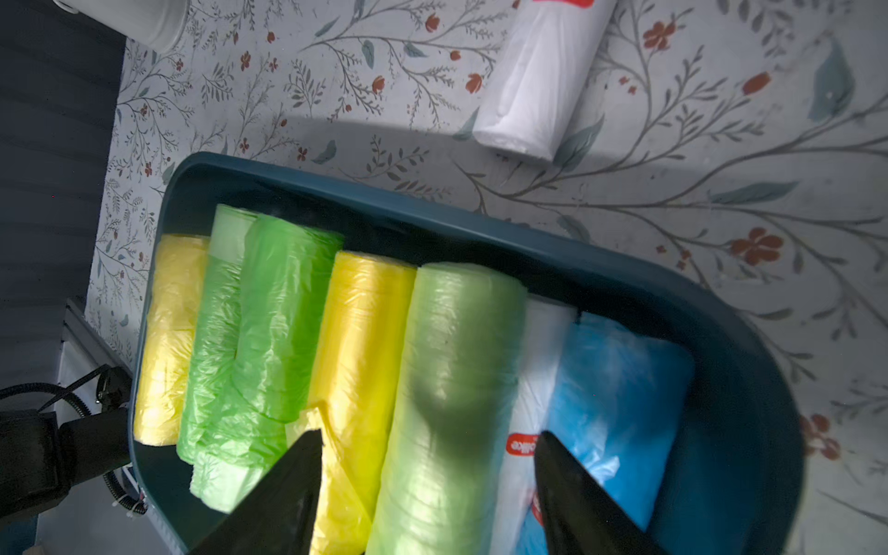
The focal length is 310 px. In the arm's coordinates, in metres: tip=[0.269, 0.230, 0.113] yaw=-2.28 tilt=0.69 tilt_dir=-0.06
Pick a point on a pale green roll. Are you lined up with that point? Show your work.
Pale green roll: pixel (457, 360)
Going straight down, the gripper lands at: (453, 429)
Offset right in the picture ~ 0.000 m
Offset up in the picture ~ 0.023 m
Picture right, in the arm's axes = (cos(yaw), sin(yaw)) = (cos(-2.28), sin(-2.28)) = (-0.651, -0.759)
Picture up, in the arm's axes = (-sin(yaw), cos(yaw)) = (0.759, -0.651)
Move = offset right * picture right + offset up * picture up = 0.000 * (-0.651, -0.759) + 0.023 * (0.759, -0.651) = (0.017, -0.015) m
Goal = tip + move = (0.269, 0.230) + (0.017, -0.015) = (0.286, 0.215) m
Length of the move = sqrt(0.017**2 + (-0.015)**2) = 0.023 m
Lined up (within 0.02 m)? 0.023 >= 0.02, so no
